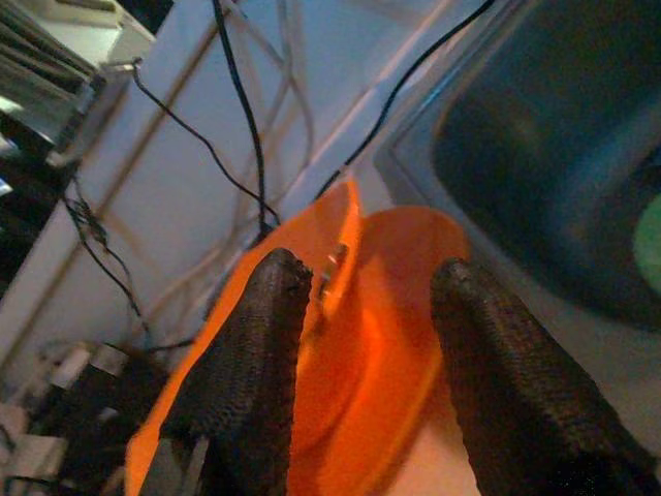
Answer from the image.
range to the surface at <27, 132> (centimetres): 44.3
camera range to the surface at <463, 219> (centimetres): 24.1
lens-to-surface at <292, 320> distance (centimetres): 8.6
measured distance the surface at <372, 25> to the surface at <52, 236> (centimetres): 43.2
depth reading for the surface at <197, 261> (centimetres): 52.7
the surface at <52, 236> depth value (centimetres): 48.7
